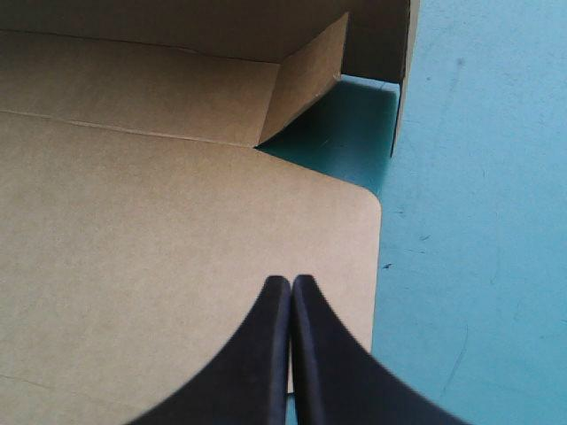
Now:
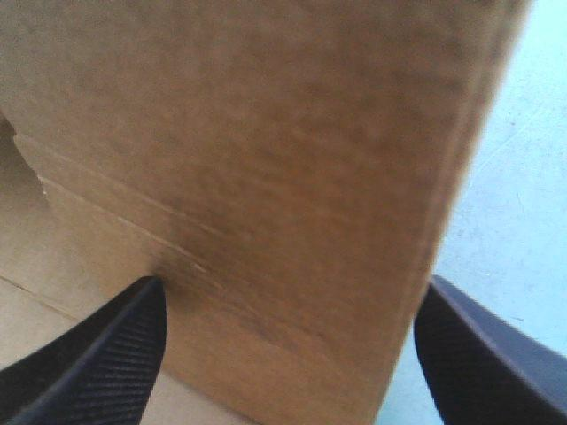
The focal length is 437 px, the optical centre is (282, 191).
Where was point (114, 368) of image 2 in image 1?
on the gripper
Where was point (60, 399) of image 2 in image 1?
on the gripper
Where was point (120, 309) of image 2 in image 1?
on the gripper
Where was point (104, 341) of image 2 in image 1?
on the gripper
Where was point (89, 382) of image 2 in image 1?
on the gripper
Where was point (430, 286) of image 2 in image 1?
on the gripper
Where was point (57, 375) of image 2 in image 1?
on the gripper
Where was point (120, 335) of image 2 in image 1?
on the gripper
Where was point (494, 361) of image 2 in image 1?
on the gripper
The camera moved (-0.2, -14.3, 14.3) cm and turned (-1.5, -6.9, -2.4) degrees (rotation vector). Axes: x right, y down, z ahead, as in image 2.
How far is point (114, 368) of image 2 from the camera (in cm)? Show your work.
Match in image 1: it moves with the camera, so can't triangulate
Depth by eye ≈ 9.0 cm
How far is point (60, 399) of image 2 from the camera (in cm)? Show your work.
Match in image 1: it moves with the camera, so can't triangulate
Depth by eye ≈ 6.9 cm
